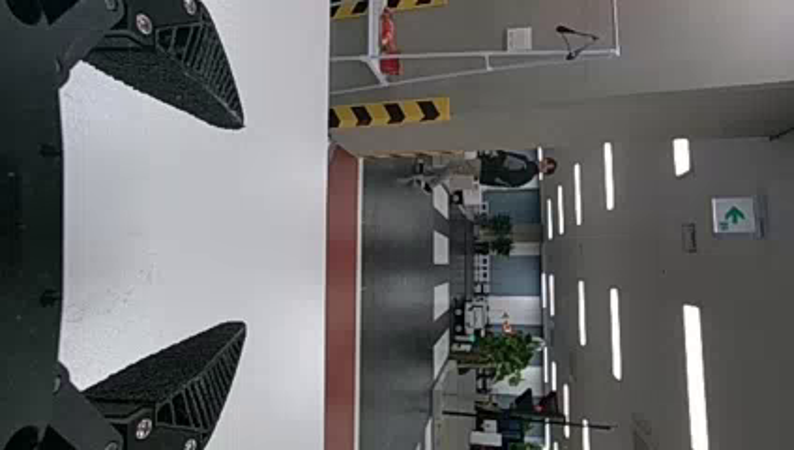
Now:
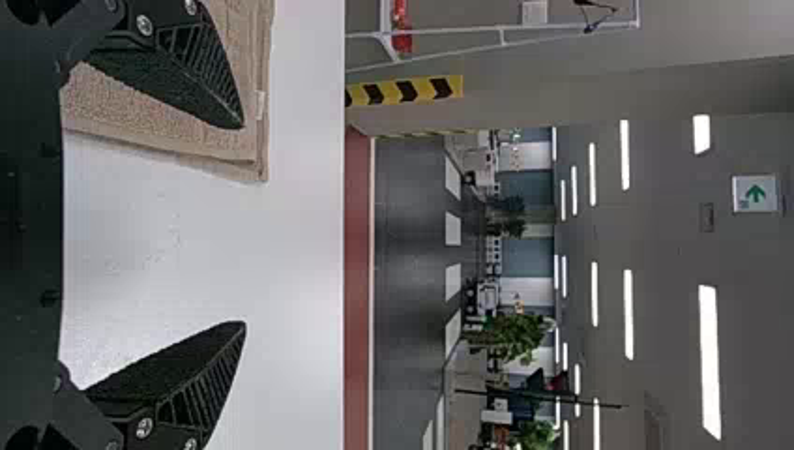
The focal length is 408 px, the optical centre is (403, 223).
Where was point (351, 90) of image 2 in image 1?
[338, 111]
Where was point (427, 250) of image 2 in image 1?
[415, 269]
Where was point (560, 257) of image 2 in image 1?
[548, 276]
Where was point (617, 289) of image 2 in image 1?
[603, 308]
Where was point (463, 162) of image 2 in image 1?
[451, 181]
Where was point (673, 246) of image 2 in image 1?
[657, 266]
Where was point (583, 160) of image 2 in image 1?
[568, 180]
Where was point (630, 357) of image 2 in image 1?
[618, 377]
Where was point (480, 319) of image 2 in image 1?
[468, 339]
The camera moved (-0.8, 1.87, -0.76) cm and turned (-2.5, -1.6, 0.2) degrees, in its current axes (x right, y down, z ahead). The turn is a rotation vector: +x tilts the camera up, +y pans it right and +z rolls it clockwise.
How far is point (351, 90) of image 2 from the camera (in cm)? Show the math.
Same point in image 1: (338, 111)
Lens distortion: small
Without the rotation = (338, 111) rotated by (2.5, 1.6, -0.2) degrees = (348, 92)
Shift in x = 348 − 351 = -3 px, too small to triangulate
Estimated depth ≈ 230.0 cm
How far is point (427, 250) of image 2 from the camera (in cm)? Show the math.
Same point in image 1: (415, 269)
Lens distortion: small
Without the rotation = (415, 269) rotated by (2.5, 1.6, -0.2) degrees = (426, 251)
Shift in x = 426 − 427 = -1 px, too small to triangulate
Estimated depth ≈ 529.1 cm
